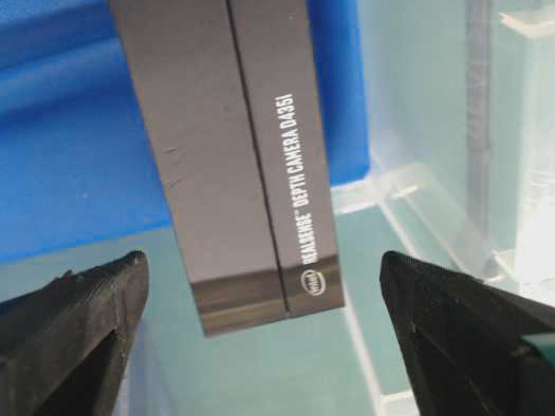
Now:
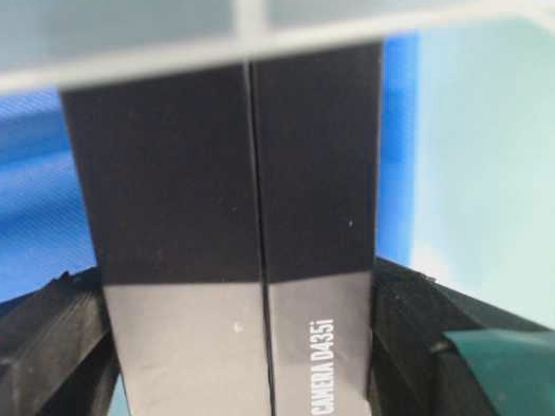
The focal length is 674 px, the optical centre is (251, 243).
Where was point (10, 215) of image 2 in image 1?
[45, 102]
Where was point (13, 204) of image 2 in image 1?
[47, 92]
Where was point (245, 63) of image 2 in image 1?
out of view
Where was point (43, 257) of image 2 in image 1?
[73, 136]
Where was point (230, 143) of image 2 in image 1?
out of view
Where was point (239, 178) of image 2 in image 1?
out of view
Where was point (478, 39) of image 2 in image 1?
out of view
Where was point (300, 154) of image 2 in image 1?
out of view
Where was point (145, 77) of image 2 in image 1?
out of view
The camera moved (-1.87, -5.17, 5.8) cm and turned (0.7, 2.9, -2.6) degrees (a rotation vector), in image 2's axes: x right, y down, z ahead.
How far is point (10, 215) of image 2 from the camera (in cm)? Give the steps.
In image 1: (45, 102)
Lens distortion: small
Without the rotation = (45, 102) rotated by (-0.7, -2.9, 2.6) degrees = (14, 98)
Parallax in y = 98 - 215 = -117 px
Pixels from centre = 98 - 243 = -145 px
Depth = (focal length · move down - pixels from centre · move ahead) / parallax = (674 · (-5.17) - (-145) · 5.8) / (-117) = (-3484.58 - (-841)) / (-117) = -2643.58 / (-117) = 22.6 cm
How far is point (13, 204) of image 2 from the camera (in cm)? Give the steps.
In image 1: (47, 92)
Lens distortion: small
Without the rotation = (47, 92) rotated by (-0.7, -2.9, 2.6) degrees = (17, 88)
Parallax in y = 88 - 204 = -116 px
Pixels from centre = 88 - 243 = -155 px
Depth = (focal length · move down - pixels from centre · move ahead) / parallax = (674 · (-5.17) - (-155) · 5.8) / (-116) = (-3484.58 - (-899)) / (-116) = -2585.58 / (-116) = 22.3 cm
